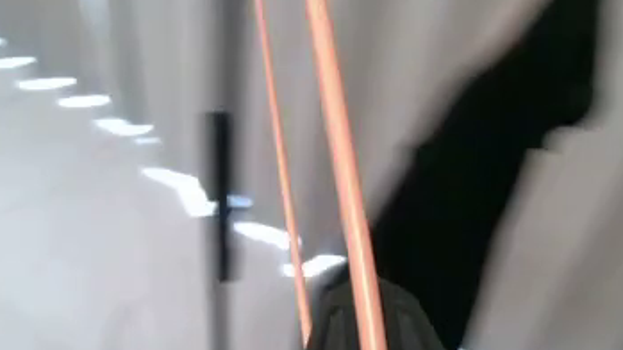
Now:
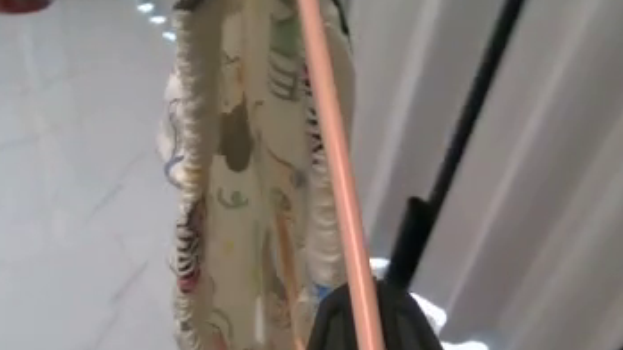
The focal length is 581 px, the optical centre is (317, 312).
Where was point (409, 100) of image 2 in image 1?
[210, 28]
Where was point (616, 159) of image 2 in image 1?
[410, 45]
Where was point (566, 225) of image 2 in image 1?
[384, 119]
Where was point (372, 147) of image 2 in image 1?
[187, 85]
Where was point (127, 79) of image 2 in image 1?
out of view
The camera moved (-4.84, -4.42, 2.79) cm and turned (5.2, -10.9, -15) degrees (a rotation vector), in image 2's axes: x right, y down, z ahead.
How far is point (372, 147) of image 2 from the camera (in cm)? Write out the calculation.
In image 1: (187, 85)
Lens distortion: small
Corrected for the turn = (187, 85) rotated by (-5.2, 10.9, 15) degrees = (354, 136)
Disparity in x = 354 − 372 = -18 px
Pixels from centre = 354 − 317 = 37 px
Depth = (focal length × move right − pixels from centre × move ahead) ÷ disparity = (581 × (-4.84) − 37 × 2.79) ÷ (-18) = (-2812.04 − 103.23) ÷ (-18) = -2915.27 ÷ (-18) = 162.0 cm
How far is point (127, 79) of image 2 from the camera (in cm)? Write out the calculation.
In image 1: out of view, so can't triangulate
Depth ≈ 216.6 cm
